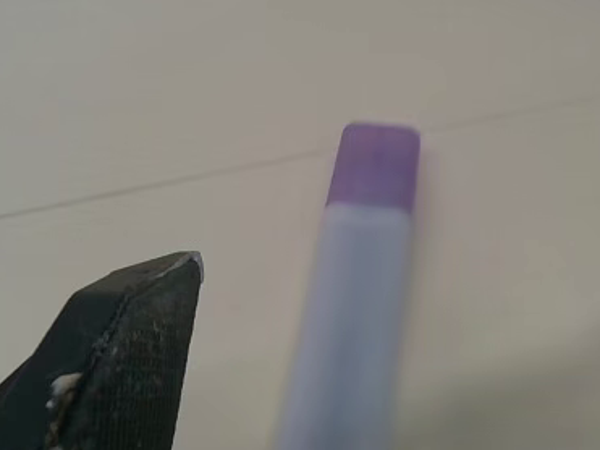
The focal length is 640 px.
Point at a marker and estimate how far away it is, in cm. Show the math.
Pixel: (353, 311)
Opposite edges: (306, 303), (403, 319)
Apparent size = sqrt((403 - 306)**2 + (319 - 303)**2) = 98 px
Physical size ~ 2.9 cm
Depth = focal length * physical size / apparent size = 640 * 2.9 / 98 = 18.9 cm
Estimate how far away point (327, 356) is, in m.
0.177
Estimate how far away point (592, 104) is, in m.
0.255
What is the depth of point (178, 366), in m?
0.091
